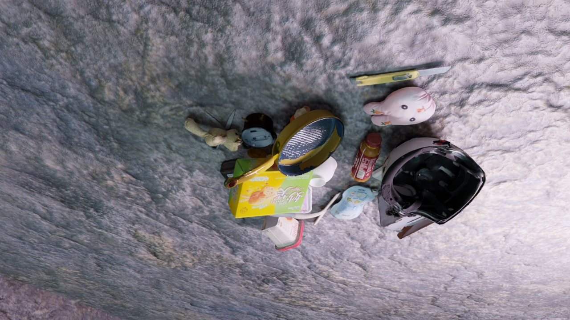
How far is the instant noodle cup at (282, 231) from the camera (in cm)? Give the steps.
Endpoints: (262, 230), (303, 230)
True size ≈ 14.8 cm
Size in pixels = 303 - 262 = 41 px
Focal length ≈ 410 px
Distance = focal length * true size / size in pixels = 410 * 14.8 / 41 = 148.0 cm
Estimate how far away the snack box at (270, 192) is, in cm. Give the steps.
Endpoints: (229, 189), (308, 189)
True size ≈ 21.8 cm
Size in pixels = 308 - 229 = 79 px
Distance = focal length * true size / size in pixels = 410 * 21.8 / 79 = 113.1 cm
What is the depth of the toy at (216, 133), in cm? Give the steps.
Endpoints: (185, 127), (241, 141)
True size ≈ 15.3 cm
Size in pixels = sqrt((241 - 185)^2 + (141 - 127)^2) = 58 px
Distance = focal length * true size / size in pixels = 410 * 15.3 / 58 = 108.2 cm
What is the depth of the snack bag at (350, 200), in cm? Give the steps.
Endpoints: (366, 187), (337, 218)
True size ≈ 14.0 cm
Size in pixels = sqrt((366 - 337)^2 + (218 - 187)^2) = 42 px
Distance = focal length * true size / size in pixels = 410 * 14.0 / 42 = 136.7 cm
